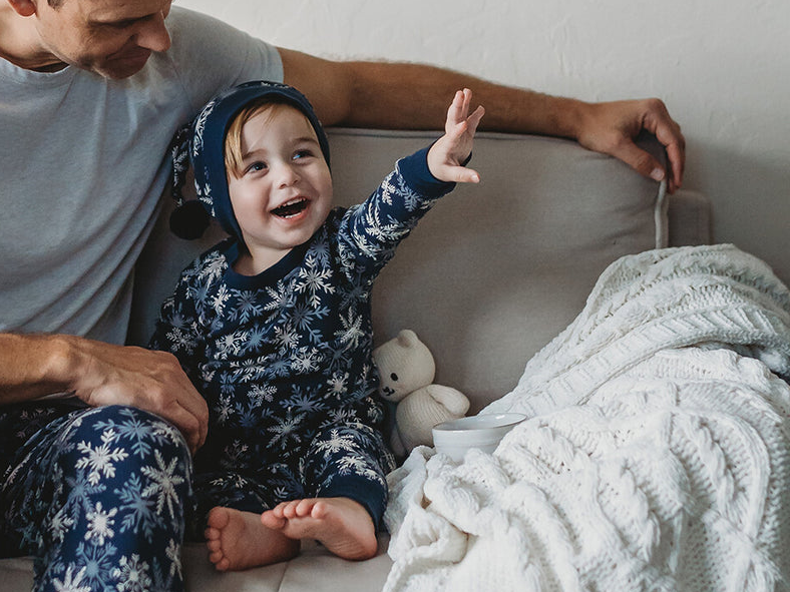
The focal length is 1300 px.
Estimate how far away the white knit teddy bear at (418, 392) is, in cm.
153.8
